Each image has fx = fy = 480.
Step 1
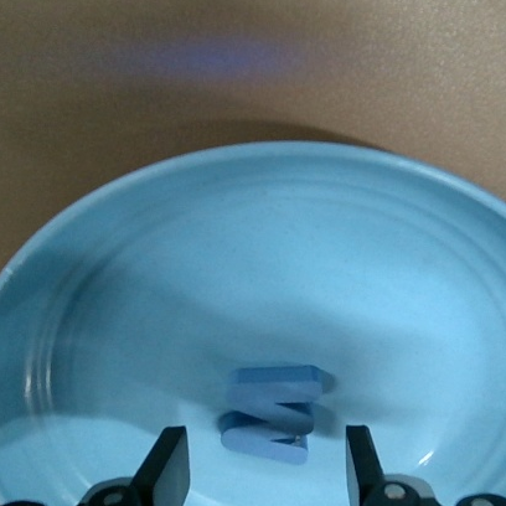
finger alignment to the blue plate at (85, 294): 5.2 cm left, then 5.6 cm up
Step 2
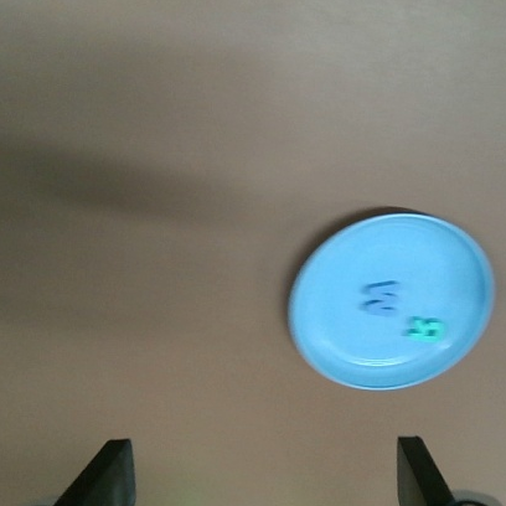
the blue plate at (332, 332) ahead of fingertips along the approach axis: 32.8 cm
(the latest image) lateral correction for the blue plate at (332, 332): 4.9 cm right
